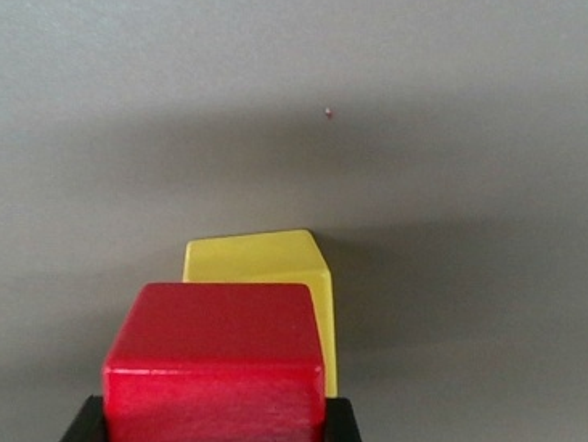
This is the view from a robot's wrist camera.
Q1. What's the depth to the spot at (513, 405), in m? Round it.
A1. The spot at (513, 405) sits 0.29 m from the camera.

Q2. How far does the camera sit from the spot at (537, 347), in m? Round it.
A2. Relative to the camera, the spot at (537, 347) sits at a depth of 0.28 m.

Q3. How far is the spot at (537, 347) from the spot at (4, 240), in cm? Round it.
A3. The segment joining the spot at (537, 347) and the spot at (4, 240) has a length of 23 cm.

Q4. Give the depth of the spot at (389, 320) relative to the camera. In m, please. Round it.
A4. The z-distance from the camera to the spot at (389, 320) is 0.27 m.

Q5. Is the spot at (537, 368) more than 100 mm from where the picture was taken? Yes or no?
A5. Yes.

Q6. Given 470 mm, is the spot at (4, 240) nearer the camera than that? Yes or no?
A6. Yes.

